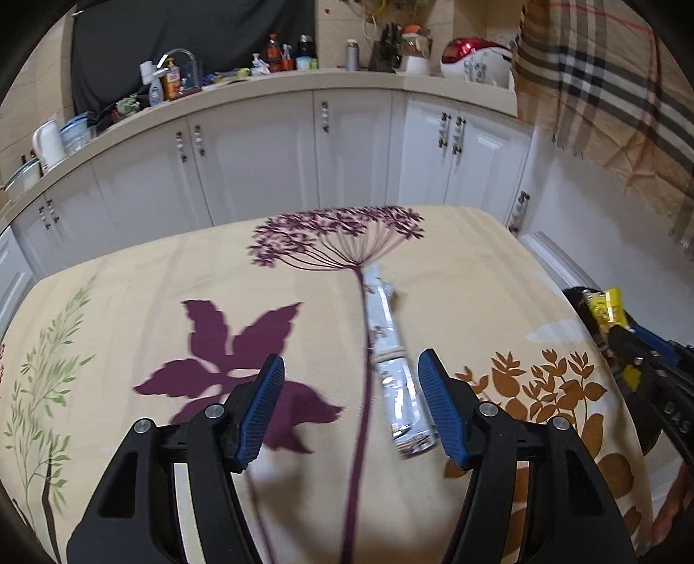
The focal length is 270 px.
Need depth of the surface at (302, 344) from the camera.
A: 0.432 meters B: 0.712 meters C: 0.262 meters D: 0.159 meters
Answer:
D
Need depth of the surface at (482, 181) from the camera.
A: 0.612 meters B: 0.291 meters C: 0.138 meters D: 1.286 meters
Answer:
A
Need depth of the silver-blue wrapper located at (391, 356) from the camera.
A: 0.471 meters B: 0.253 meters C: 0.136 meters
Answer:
C
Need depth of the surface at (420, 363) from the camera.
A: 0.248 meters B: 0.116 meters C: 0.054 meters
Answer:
B
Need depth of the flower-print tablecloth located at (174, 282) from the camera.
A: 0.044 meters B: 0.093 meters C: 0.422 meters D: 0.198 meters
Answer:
D
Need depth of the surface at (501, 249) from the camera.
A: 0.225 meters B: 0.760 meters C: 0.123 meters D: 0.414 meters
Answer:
A
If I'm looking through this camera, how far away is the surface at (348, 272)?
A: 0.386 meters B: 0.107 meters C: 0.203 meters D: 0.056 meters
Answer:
C
